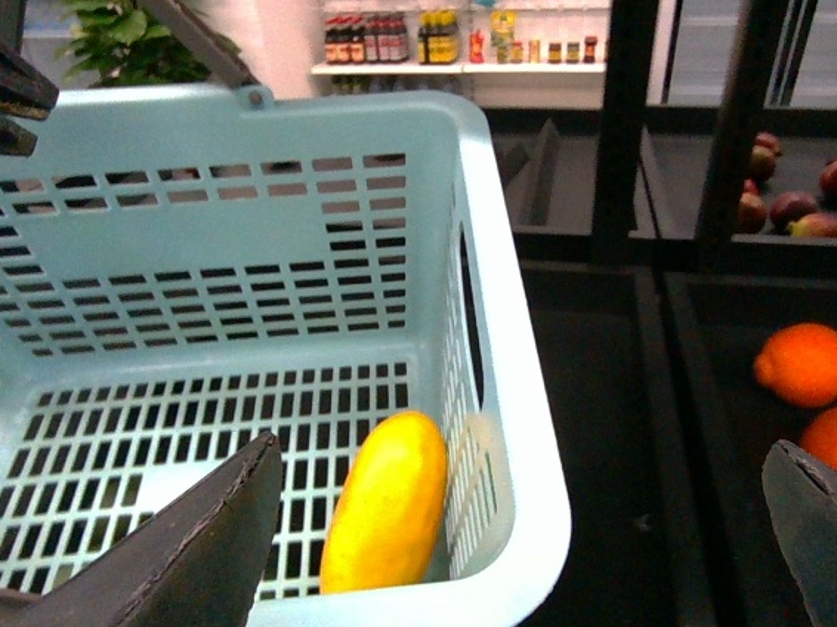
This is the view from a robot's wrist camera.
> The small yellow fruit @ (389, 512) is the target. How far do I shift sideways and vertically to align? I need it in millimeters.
48 mm left, 146 mm down.
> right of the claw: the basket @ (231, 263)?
No.
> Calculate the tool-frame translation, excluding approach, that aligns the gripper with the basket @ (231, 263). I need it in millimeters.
167 mm left, 87 mm down.
